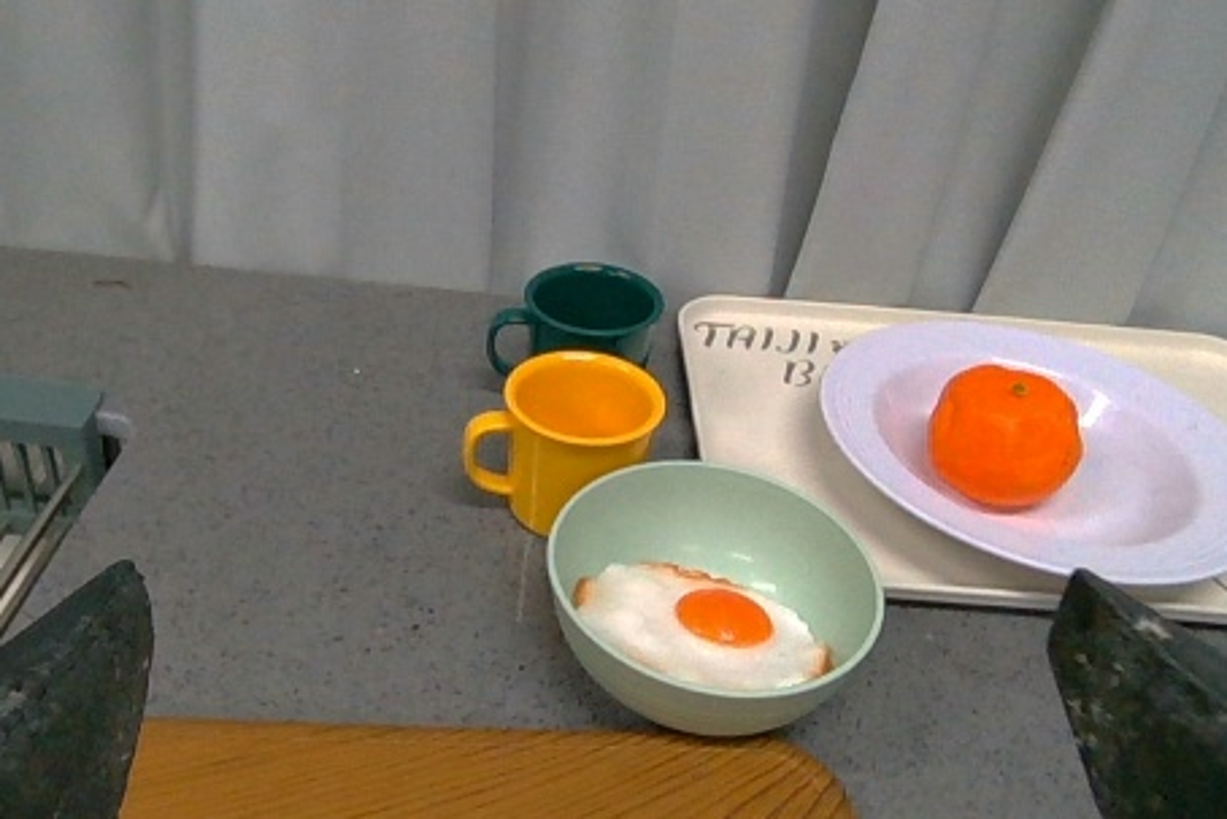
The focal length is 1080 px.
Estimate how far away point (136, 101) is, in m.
0.699
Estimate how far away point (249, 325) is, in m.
0.685
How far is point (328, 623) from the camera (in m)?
0.470
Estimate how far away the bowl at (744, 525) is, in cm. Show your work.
True span ≈ 13.3 cm
Edge pixels: (598, 482), (820, 703)
Span in pixels = sqrt((820 - 598)^2 + (703 - 482)^2) = 313 px
Distance from the camera = focal length * true span / span in pixels = 1080 * 13.3 / 313 = 45.9 cm
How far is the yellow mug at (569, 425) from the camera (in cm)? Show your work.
True span ≈ 8.8 cm
Edge pixels: (508, 498), (625, 359)
Span in pixels = sqrt((625 - 508)^2 + (498 - 359)^2) = 182 px
Distance from the camera = focal length * true span / span in pixels = 1080 * 8.8 / 182 = 52.2 cm
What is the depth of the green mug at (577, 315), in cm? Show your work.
True span ≈ 9.5 cm
Edge pixels: (490, 322), (663, 309)
Span in pixels = sqrt((663 - 490)^2 + (322 - 309)^2) = 173 px
Distance from the camera = focal length * true span / span in pixels = 1080 * 9.5 / 173 = 59.3 cm
